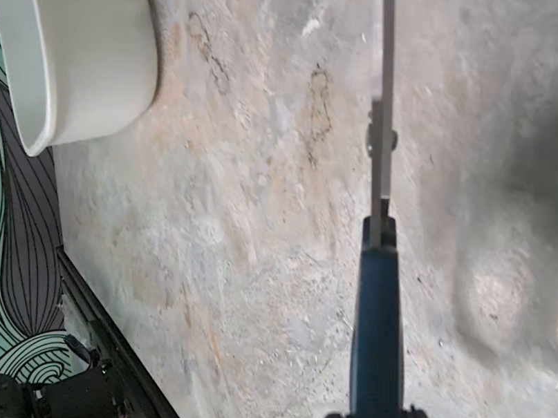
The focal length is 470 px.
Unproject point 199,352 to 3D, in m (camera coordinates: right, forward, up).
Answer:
(-0.051, 0.347, -0.092)

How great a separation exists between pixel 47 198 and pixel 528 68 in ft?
2.46

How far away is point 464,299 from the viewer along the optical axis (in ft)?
0.46

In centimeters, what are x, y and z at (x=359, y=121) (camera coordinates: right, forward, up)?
(3.0, 16.6, 3.0)

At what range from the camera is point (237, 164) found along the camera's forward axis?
25.3 cm

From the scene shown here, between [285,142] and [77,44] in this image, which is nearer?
[285,142]

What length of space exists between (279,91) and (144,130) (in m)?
0.19

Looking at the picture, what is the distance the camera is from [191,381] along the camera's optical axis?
0.37 meters

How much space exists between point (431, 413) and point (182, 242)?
217mm

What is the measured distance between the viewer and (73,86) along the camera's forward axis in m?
0.29

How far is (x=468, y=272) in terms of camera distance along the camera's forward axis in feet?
0.45

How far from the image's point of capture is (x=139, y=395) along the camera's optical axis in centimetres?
47.5

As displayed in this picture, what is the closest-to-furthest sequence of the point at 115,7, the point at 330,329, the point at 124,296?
the point at 330,329 → the point at 115,7 → the point at 124,296

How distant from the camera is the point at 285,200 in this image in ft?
0.71

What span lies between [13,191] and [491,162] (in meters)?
0.73

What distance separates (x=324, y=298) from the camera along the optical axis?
8.10 inches

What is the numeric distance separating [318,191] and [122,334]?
38.5cm

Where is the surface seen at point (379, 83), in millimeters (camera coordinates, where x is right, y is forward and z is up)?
(34, 150, 39)

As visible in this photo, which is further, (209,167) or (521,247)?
(209,167)

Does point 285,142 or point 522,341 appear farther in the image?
point 285,142

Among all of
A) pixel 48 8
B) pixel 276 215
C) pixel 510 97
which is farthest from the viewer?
pixel 48 8

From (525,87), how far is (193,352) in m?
0.30

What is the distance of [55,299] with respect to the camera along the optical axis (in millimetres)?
799
